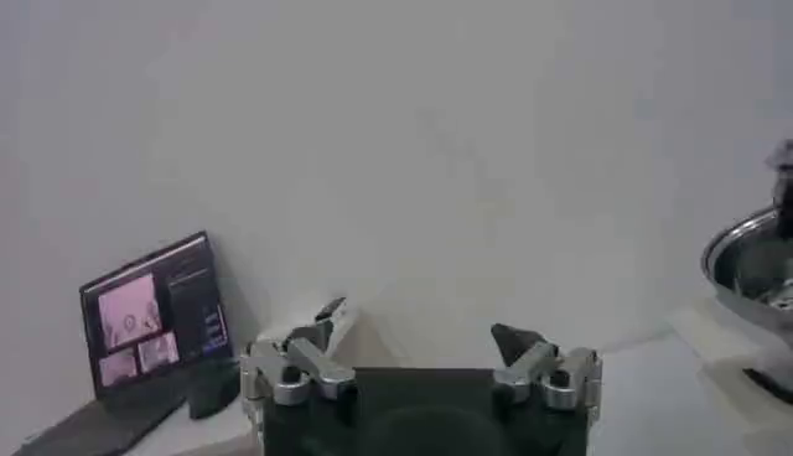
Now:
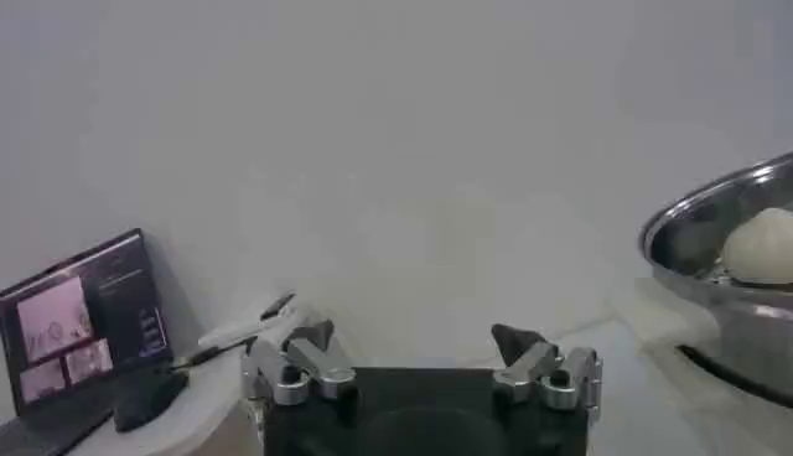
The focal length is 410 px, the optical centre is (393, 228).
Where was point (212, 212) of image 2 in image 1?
[271, 217]
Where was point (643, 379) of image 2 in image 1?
[701, 399]
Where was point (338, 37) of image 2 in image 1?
[395, 53]
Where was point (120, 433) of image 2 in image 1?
[193, 419]
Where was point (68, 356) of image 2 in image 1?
[140, 346]
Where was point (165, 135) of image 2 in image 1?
[231, 145]
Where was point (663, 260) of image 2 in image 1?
[727, 281]
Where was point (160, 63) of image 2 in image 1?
[228, 79]
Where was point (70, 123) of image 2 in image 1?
[147, 134]
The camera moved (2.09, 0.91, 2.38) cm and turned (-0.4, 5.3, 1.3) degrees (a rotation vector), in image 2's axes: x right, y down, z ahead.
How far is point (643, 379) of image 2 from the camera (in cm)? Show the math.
Same point in image 1: (701, 399)
Lens distortion: small
Without the rotation = (701, 399) rotated by (0.4, -5.3, -1.3) degrees = (648, 379)
Parallax in x = 648 - 643 = 5 px, too small to triangulate
Depth by eye: about 50.3 cm
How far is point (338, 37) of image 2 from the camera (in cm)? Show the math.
Same point in image 1: (395, 53)
Lens distortion: small
Without the rotation = (395, 53) rotated by (0.4, -5.3, -1.3) degrees = (353, 49)
Parallax in x = 353 - 338 = 15 px
Pixels from centre = 353 - 393 = -40 px
Depth = (focal length * move right - pixels from centre * move ahead) / parallax = (410 * 2.09 - (-40) * 2.38) / 15 = (856.9 - (-95.2)) / 15 = 952.1 / 15 = 63.5 cm
